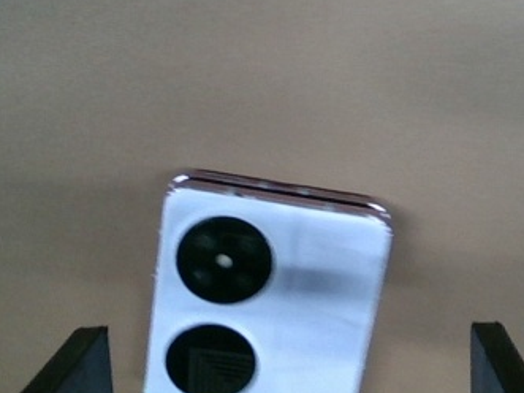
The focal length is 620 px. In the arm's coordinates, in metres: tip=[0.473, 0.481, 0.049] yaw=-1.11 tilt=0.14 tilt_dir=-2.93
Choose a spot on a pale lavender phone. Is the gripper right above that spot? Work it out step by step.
Pale lavender phone: at (268, 317)
Going straight down, the gripper lands at: (300, 268)
Gap right in the picture ~ -0.011 m
Gap up in the picture ~ -0.018 m
Picture right, in the arm's axes = (cos(yaw), sin(yaw)) = (cos(-1.11), sin(-1.11)) = (0.445, -0.896)
Picture up, in the arm's axes = (-sin(yaw), cos(yaw)) = (0.896, 0.445)
Move = gap right * picture right + gap up * picture up = -0.011 * (0.445, -0.896) + (-0.018) * (0.896, 0.445) = (-0.021, 0.002) m
New position = tip + move = (0.473, 0.481) + (-0.021, 0.002) = (0.452, 0.483) m
Length of the move = sqrt((-0.021)**2 + 0.002**2) = 0.021 m
Lined up (within 0.02 m)? 0.021 >= 0.02, so no
